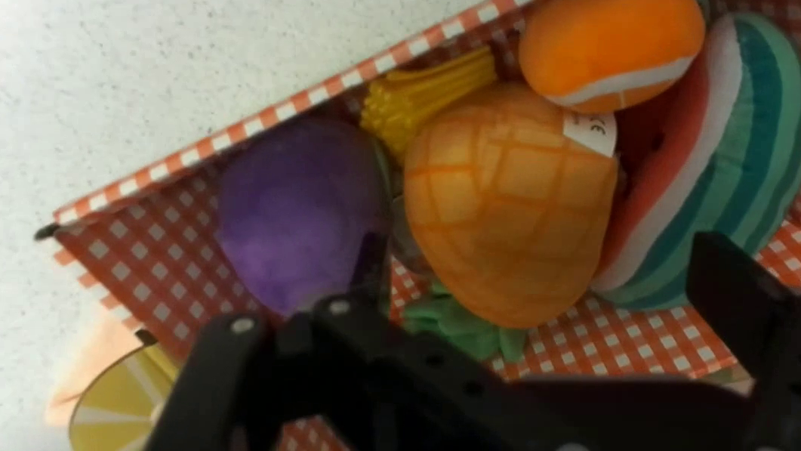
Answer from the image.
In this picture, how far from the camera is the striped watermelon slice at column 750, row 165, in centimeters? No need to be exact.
18 centimeters
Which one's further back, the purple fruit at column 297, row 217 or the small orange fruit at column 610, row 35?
the purple fruit
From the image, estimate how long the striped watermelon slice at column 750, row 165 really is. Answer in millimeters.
114 millimeters
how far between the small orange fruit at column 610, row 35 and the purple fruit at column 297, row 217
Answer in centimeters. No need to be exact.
12 centimeters
